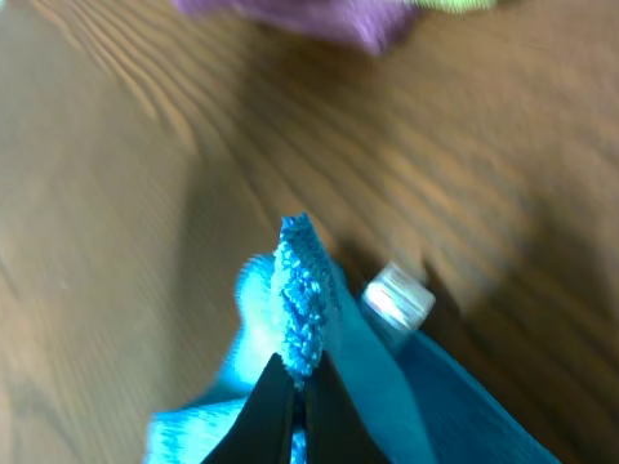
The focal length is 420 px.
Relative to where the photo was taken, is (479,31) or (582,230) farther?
(479,31)

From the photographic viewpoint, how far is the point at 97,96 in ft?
1.117

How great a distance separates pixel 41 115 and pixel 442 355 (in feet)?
1.349

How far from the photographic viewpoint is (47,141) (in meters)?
0.366

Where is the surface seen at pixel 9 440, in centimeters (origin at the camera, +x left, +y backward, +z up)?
(21.0, -28.4, -14.6)

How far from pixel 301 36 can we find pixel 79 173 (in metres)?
0.208

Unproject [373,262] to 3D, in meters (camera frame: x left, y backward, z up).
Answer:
(-0.027, -0.182, -0.013)

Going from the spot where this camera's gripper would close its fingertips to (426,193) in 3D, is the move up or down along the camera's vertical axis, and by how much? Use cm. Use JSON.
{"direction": "up", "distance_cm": 5.0}

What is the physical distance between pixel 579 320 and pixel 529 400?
0.032 metres

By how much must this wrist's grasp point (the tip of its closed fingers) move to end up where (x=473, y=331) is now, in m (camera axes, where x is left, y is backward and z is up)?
(-0.063, -0.061, -0.002)

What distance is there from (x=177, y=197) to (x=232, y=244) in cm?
5.9

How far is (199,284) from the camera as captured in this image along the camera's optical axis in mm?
230

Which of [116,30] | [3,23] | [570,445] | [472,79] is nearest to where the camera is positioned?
[570,445]

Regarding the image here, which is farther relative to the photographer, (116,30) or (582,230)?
(116,30)

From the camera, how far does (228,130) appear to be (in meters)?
0.249

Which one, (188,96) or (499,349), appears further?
(188,96)

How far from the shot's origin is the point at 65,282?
29.7 cm

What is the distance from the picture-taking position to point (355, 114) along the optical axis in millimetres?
206

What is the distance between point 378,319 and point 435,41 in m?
0.131

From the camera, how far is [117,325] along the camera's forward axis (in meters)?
0.256

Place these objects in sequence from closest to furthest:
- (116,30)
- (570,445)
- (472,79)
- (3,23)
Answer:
(570,445)
(472,79)
(116,30)
(3,23)

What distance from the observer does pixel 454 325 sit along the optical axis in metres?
0.160

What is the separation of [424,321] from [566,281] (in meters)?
0.051

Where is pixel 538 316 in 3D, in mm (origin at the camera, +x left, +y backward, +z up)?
(-79, -147, -29)

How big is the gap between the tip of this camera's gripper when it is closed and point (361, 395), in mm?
42

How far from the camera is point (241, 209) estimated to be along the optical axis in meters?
0.228

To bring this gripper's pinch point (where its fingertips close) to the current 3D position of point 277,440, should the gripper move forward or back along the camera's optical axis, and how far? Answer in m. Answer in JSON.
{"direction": "back", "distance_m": 0.037}
